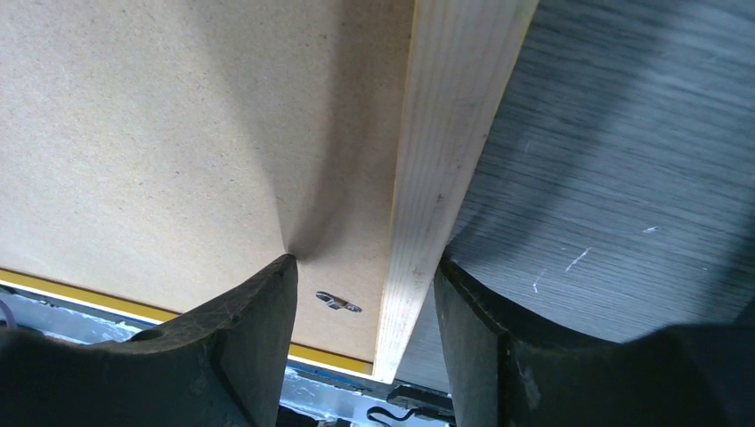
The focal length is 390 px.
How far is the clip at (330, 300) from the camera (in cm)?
20.7
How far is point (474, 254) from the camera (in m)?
0.136
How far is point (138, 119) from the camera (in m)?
0.112
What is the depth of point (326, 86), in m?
0.088
